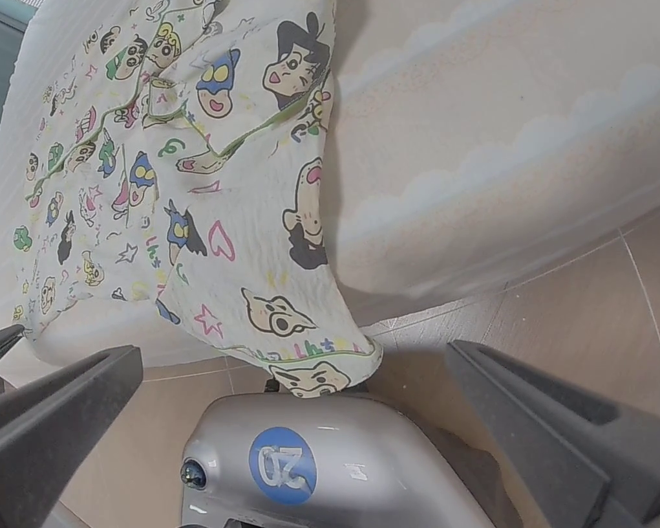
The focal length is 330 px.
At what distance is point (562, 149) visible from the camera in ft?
0.432

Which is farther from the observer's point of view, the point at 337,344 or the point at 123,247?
the point at 123,247

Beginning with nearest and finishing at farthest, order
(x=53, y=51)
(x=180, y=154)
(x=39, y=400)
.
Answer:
(x=39, y=400)
(x=180, y=154)
(x=53, y=51)

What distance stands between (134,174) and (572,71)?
321mm

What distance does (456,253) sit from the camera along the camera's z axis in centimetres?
17.4

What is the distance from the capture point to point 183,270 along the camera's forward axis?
0.222 m

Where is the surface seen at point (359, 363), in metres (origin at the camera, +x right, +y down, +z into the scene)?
(0.018, 0.061, 0.206)

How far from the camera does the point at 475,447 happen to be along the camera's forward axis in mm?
504

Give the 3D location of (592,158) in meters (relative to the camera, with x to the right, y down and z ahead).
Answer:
(0.124, -0.041, 0.130)

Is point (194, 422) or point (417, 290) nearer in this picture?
point (417, 290)

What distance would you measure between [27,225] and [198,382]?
54.1 cm

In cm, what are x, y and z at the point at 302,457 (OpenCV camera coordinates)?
(-2.6, 22.3, 37.1)

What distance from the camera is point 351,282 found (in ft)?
0.624

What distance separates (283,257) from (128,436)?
3.650 ft

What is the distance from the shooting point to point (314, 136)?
16.8 centimetres

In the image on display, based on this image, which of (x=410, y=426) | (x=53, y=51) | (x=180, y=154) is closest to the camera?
(x=180, y=154)

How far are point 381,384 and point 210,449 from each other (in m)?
0.301

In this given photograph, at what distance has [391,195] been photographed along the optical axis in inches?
6.55

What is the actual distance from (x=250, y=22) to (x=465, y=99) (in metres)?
0.165

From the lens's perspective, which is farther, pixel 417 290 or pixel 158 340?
pixel 158 340

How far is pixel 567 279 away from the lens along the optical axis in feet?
1.531

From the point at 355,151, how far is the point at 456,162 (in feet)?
0.177

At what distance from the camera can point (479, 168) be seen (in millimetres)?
147
